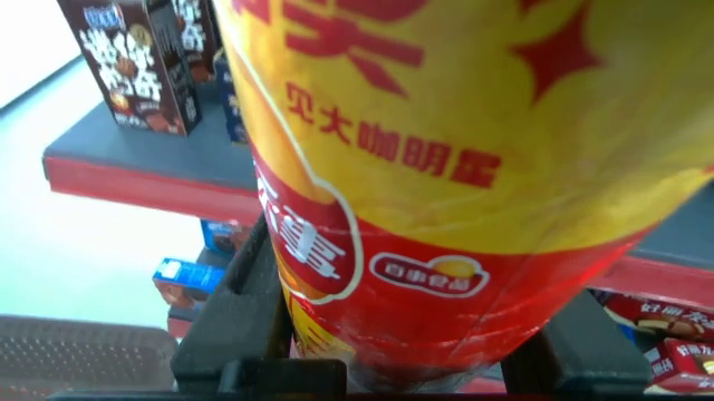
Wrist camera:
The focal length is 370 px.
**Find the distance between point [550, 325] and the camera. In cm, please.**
7.5 cm

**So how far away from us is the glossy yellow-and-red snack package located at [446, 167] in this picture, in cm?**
3.9 cm

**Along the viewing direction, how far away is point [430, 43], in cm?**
3.3 cm

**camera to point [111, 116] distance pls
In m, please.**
0.423 m

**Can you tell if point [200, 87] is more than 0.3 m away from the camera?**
yep

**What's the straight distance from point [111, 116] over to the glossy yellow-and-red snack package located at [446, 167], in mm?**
494 mm

